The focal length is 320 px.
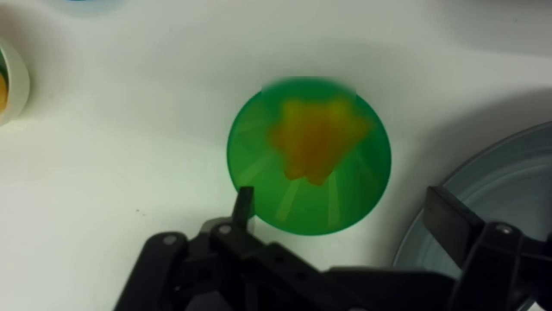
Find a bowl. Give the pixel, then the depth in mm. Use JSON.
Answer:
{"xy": [20, 86], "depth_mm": 214}

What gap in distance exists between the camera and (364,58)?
0.218m

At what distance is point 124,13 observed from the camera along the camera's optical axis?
0.225 m

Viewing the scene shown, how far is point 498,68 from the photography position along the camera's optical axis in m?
0.213

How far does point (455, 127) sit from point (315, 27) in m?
0.118

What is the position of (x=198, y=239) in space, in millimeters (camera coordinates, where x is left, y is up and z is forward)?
(30, -31, 117)

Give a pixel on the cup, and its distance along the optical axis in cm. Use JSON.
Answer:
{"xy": [276, 207], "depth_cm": 19.5}

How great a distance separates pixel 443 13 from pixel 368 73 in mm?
61

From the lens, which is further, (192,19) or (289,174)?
(192,19)

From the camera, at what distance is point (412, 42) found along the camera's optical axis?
0.704 feet

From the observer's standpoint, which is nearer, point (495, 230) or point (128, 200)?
point (495, 230)

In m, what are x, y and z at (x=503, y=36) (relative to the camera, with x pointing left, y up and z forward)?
(-0.149, 0.080, 0.210)

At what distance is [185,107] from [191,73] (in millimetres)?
25

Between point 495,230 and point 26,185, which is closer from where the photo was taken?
point 495,230

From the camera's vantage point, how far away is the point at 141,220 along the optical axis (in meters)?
0.244

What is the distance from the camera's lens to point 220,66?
0.738 feet

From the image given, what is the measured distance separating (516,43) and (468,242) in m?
0.163

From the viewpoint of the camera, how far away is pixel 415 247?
0.210 metres

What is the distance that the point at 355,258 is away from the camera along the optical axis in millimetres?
236
